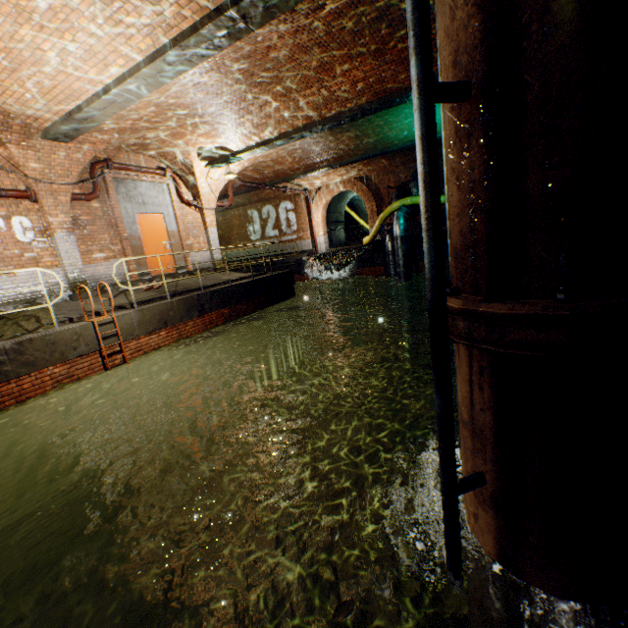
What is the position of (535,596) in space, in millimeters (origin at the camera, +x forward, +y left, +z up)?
(1852, -1305, -1664)

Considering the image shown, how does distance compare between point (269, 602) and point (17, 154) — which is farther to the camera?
point (17, 154)

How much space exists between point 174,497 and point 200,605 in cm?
267

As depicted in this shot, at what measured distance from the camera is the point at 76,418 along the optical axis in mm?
6895

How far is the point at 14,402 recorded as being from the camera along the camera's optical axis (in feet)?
19.7

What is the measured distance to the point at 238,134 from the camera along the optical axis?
977cm

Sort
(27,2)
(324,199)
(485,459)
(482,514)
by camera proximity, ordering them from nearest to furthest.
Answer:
(485,459) → (482,514) → (27,2) → (324,199)

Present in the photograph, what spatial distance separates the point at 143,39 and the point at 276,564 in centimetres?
981

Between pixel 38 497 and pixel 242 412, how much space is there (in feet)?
18.7

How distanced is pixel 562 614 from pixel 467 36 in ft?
10.1

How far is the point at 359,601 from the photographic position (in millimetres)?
5570

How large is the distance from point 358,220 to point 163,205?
20.4 m

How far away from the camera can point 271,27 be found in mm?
5238

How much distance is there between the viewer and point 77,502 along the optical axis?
22.6 ft

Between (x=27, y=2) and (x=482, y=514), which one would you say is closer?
(x=482, y=514)

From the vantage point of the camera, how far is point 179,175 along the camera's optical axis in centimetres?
1179

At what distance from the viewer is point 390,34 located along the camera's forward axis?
625cm

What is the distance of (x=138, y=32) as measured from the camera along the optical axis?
486cm

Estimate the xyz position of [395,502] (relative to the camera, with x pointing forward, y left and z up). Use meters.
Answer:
(7.59, -1.98, -4.57)

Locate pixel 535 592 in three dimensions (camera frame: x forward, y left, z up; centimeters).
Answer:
(185, -130, -164)

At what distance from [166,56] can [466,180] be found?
5948mm

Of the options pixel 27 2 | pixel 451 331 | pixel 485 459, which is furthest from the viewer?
pixel 27 2
